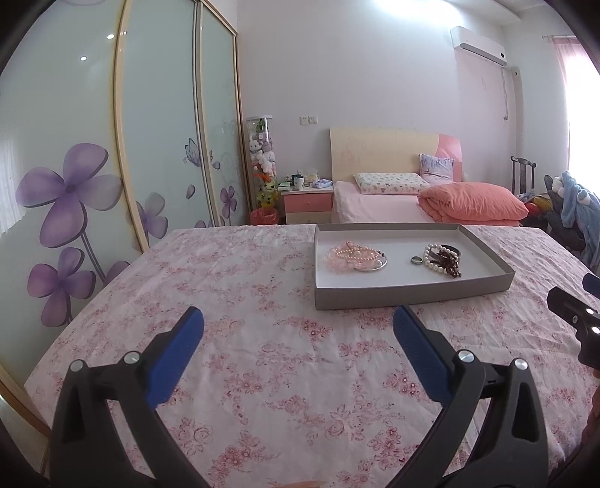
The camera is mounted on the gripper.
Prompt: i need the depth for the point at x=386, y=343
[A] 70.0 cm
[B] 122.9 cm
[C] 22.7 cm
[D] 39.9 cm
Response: [C]

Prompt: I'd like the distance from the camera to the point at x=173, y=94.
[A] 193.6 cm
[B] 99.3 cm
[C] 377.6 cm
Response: [B]

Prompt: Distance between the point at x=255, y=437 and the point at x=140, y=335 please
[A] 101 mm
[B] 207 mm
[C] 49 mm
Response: [B]

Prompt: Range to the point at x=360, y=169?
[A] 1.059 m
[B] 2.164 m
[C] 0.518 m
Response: [B]

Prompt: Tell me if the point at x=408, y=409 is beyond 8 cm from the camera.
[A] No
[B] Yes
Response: [B]

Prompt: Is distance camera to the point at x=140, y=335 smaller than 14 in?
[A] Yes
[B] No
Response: [A]

